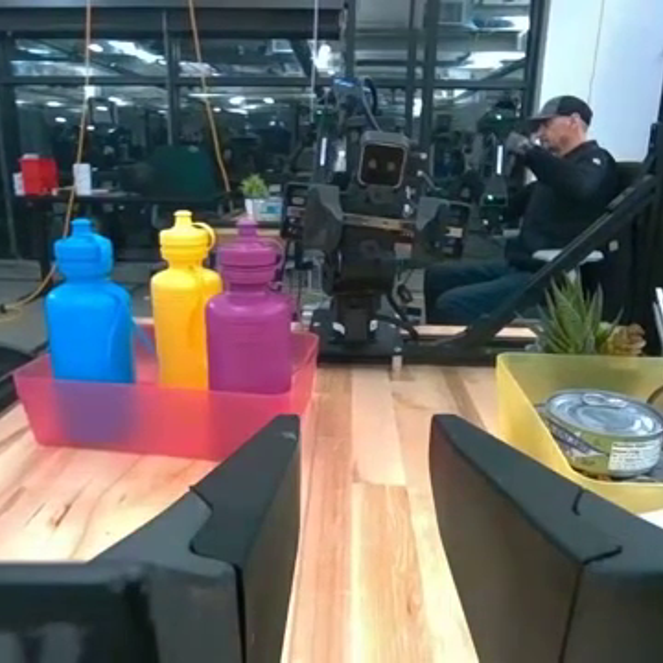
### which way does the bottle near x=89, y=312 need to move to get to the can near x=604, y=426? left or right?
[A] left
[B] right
B

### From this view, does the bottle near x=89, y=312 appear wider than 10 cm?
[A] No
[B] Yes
A

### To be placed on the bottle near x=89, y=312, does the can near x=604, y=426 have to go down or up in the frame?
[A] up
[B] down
A

